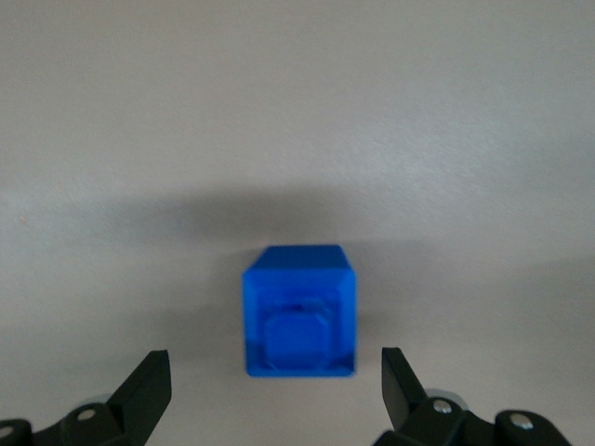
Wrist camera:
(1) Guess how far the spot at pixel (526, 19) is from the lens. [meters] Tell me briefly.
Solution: 0.198 metres from the camera.
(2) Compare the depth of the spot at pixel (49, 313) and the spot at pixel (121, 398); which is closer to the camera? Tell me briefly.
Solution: Closer: the spot at pixel (121, 398)
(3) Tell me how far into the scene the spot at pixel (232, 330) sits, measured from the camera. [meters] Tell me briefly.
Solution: Roughly 0.219 metres from the viewpoint.
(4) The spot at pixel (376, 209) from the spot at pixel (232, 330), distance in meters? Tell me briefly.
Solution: 0.114 metres
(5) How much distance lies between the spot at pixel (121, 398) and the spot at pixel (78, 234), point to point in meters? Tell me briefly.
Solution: Approximately 0.151 metres.
